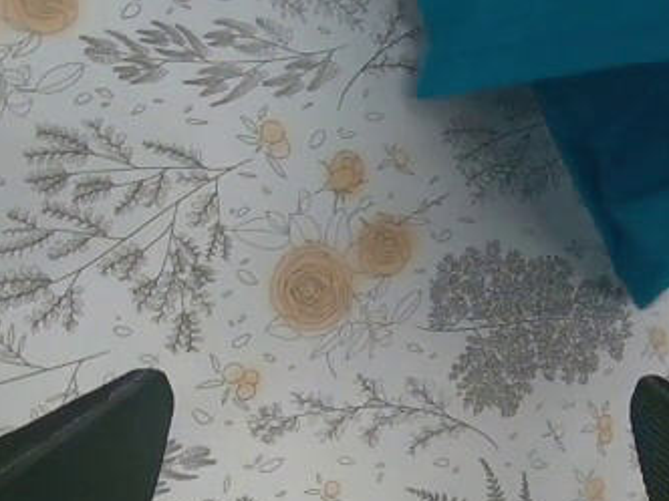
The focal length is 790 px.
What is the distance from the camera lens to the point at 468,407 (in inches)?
15.34

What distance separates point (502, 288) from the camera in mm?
399

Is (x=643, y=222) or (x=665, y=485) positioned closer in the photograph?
(x=665, y=485)

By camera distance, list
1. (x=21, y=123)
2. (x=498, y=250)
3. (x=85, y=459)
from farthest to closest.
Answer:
(x=498, y=250) > (x=21, y=123) > (x=85, y=459)

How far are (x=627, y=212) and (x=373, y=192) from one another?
12.1 cm

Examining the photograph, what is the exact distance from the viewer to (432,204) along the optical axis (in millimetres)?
385

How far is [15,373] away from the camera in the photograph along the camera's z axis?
0.31 meters

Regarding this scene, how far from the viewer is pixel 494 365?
0.40m

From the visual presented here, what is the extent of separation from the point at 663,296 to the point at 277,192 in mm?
237

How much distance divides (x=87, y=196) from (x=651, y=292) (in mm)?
279

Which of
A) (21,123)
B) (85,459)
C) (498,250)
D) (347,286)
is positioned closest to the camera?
(85,459)

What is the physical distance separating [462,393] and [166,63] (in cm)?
20.6

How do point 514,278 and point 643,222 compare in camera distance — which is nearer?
point 643,222

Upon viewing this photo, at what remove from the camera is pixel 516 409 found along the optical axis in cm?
40.0

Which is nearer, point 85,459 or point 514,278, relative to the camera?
point 85,459

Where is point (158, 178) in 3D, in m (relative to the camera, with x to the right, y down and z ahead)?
(-0.072, -0.030, 0.337)

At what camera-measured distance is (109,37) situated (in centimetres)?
33.2

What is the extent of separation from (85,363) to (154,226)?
6.2cm

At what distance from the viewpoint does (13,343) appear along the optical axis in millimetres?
314

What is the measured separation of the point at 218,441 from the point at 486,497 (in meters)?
0.14

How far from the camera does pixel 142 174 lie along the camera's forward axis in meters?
0.34

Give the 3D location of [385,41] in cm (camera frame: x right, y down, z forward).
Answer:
(2.5, -9.9, 37.9)

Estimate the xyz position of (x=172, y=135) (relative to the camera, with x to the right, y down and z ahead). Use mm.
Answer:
(-67, -47, 340)
